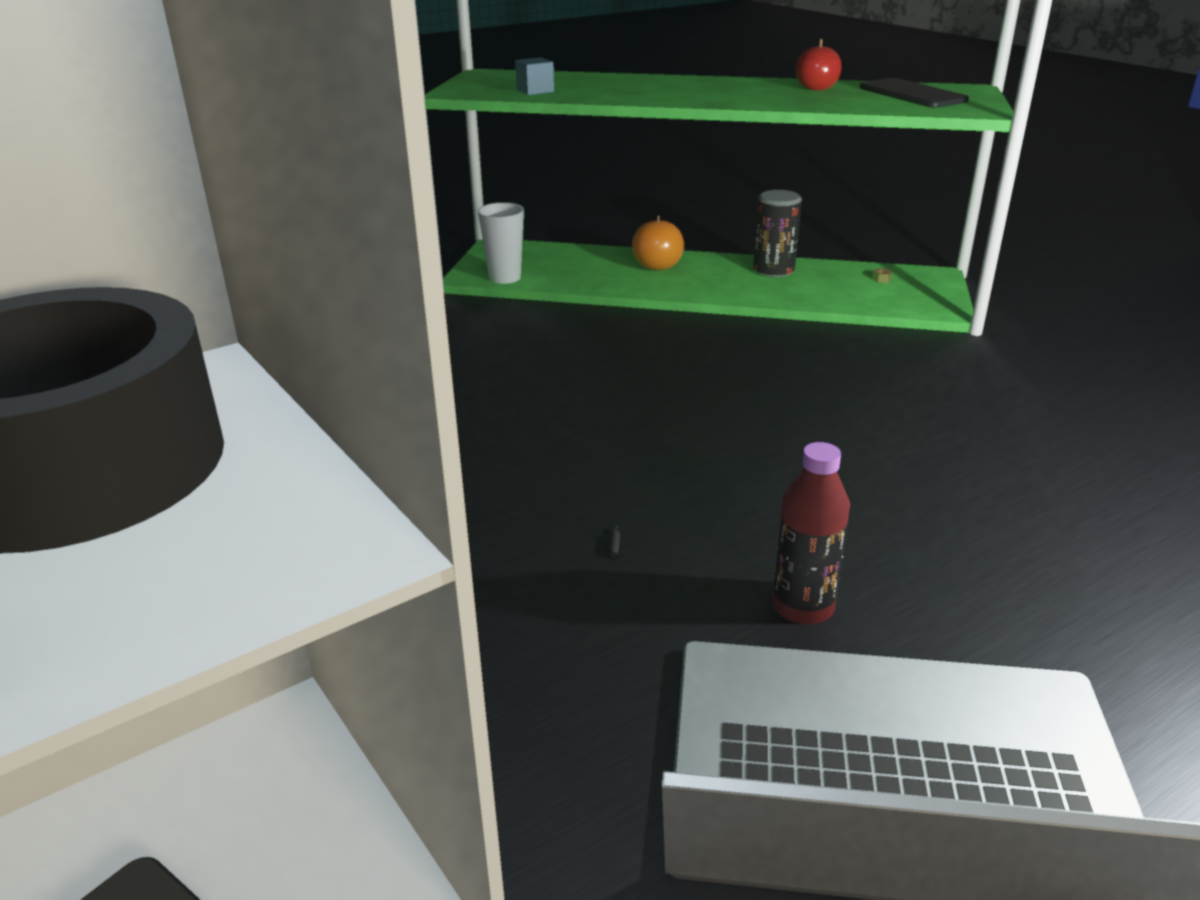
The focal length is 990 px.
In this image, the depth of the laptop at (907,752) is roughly 74.8 cm.
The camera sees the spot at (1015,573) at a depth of 94.8 cm.
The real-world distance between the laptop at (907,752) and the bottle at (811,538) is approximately 18.7 cm.
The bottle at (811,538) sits 84.1 cm from the camera.
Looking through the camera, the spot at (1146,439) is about 115.5 cm away.
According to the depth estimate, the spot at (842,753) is 74.7 cm from the camera.
